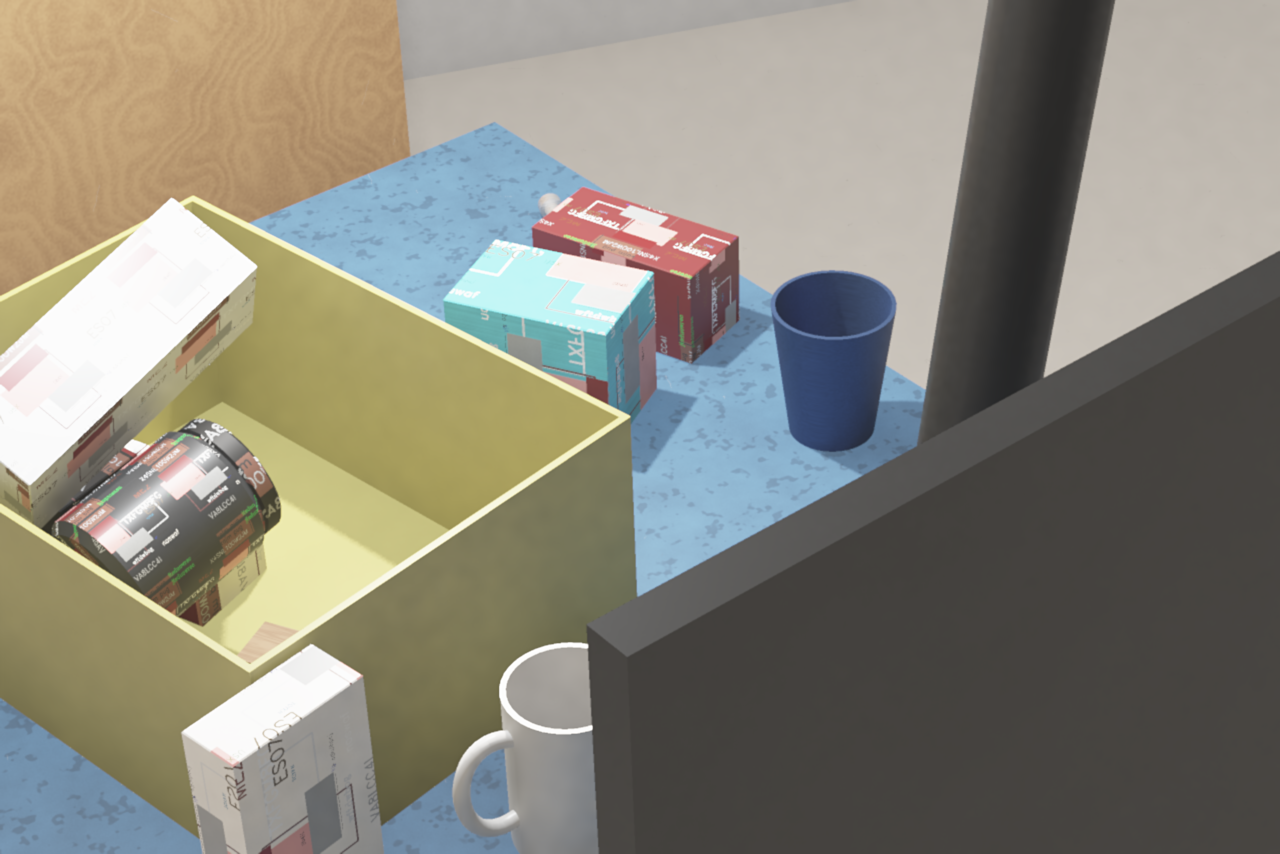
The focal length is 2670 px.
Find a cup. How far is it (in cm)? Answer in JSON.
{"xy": [838, 366], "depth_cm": 178.3}
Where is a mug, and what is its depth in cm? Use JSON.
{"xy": [540, 756], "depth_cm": 146.9}
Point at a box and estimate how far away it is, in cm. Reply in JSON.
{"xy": [116, 357], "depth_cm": 158.6}
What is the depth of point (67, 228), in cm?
218.5
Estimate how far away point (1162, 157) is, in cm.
399.9
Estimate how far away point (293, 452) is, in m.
1.849
